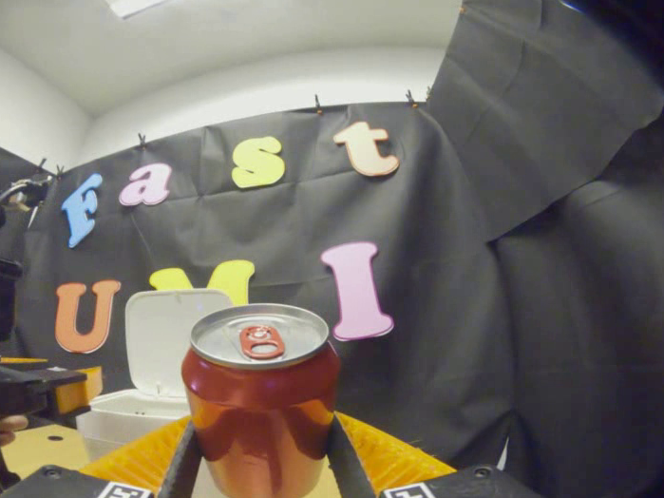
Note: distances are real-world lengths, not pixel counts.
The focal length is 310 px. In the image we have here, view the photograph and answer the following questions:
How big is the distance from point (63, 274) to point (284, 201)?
918 mm

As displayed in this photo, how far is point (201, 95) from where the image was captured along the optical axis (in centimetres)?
167.1

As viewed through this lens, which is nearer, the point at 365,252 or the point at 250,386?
the point at 250,386

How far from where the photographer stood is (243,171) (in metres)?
1.03

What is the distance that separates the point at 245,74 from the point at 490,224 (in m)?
1.90

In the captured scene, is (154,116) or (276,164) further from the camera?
(154,116)

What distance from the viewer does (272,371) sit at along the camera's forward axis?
3.51 inches

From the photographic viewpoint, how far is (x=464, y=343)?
761mm

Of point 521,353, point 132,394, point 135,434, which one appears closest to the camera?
point 135,434

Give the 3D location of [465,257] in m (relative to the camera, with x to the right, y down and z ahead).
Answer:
(0.408, 0.016, 0.850)

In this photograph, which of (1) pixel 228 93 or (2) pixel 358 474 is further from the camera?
(1) pixel 228 93

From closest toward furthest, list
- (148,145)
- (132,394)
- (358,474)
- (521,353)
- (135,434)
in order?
(358,474) < (135,434) < (132,394) < (521,353) < (148,145)

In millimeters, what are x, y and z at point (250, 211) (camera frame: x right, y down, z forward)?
(-264, -144, 964)

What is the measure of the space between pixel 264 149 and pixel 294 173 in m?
0.18

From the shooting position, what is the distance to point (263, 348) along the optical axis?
3.89 inches

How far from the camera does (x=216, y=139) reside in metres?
1.11

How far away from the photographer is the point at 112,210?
95.5 centimetres

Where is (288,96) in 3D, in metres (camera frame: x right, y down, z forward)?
(-0.217, -1.108, 1.679)

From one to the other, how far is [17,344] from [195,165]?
1110 mm

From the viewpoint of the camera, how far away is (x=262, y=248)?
906 millimetres

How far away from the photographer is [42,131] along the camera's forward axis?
1129 mm

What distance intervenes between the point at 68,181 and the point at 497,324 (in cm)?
186.1

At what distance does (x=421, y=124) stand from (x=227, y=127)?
0.78m
